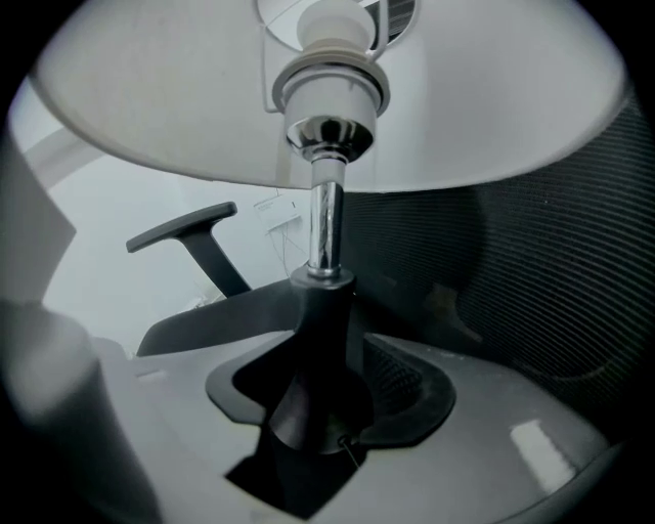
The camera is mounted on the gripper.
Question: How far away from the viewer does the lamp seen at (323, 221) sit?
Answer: Approximately 3.5 in

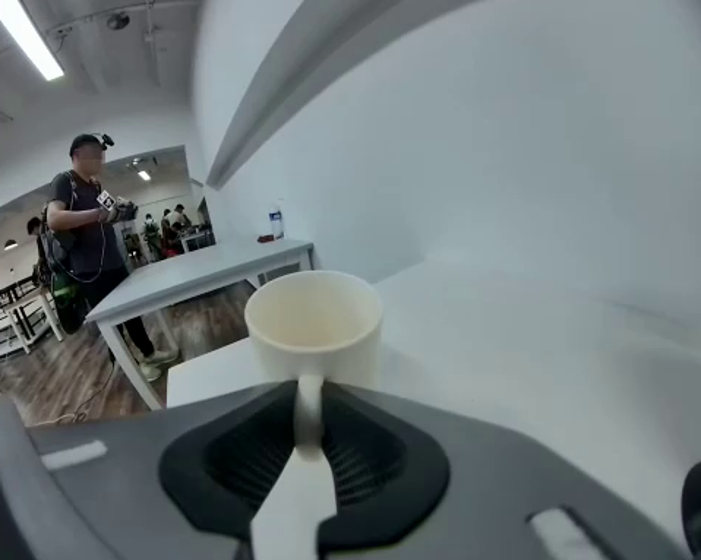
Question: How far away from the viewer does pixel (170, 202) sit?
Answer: Approximately 119.2 in

